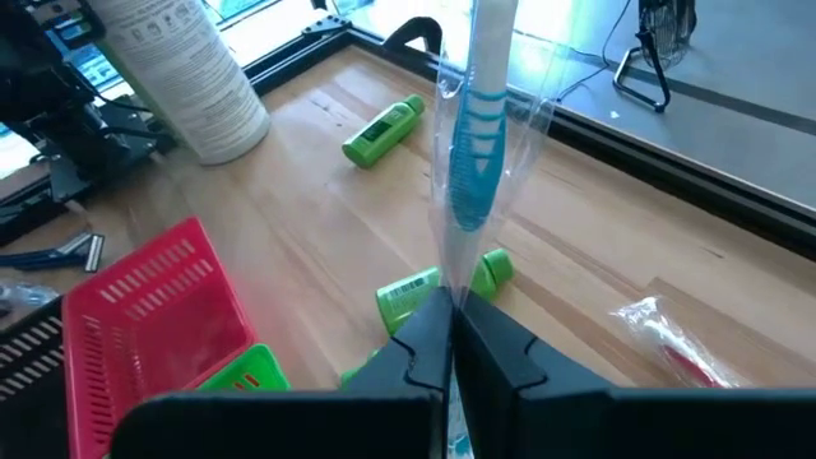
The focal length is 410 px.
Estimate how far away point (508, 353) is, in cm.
6.8
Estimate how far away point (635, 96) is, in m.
1.648
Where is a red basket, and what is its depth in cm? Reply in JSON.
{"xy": [154, 319], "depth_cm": 35.2}
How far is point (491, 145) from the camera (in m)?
0.085
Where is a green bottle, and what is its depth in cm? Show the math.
Position in the image: (395, 121)
Opposite edges: (375, 117), (397, 142)
Size in the image = sqrt((397 - 375)^2 + (142 - 117)^2) = 33 px
Physical size ≈ 3.5 cm
Depth = focal length * physical size / size in the image = 410 * 3.5 / 33 = 43.5 cm
